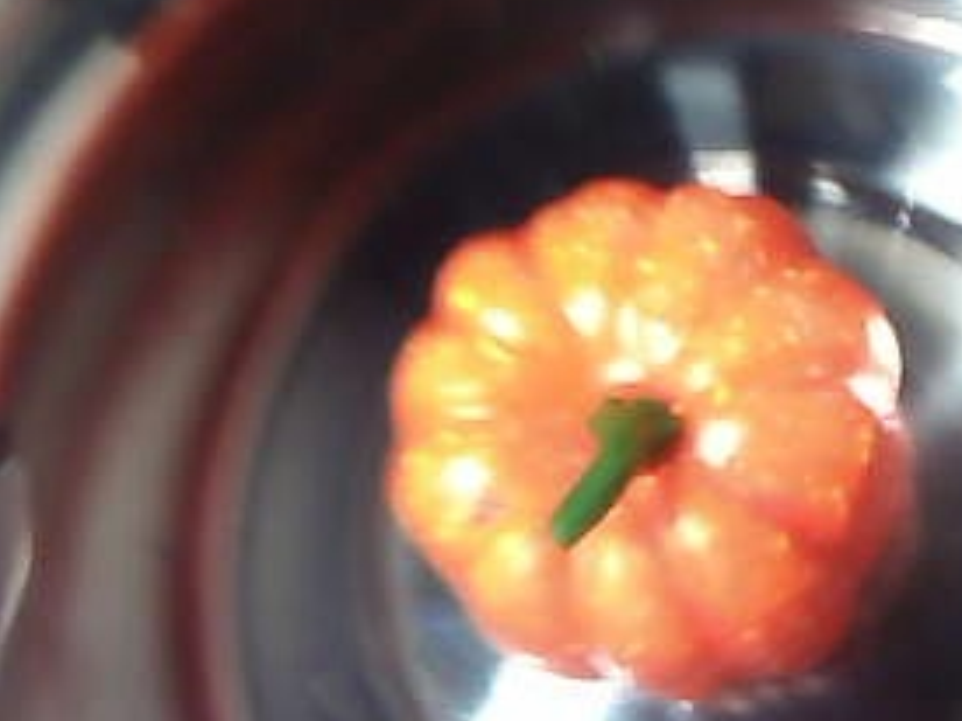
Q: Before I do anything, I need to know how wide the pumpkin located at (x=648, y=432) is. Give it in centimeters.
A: ~7.5 cm
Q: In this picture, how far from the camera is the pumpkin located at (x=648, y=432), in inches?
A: ~8.5 in
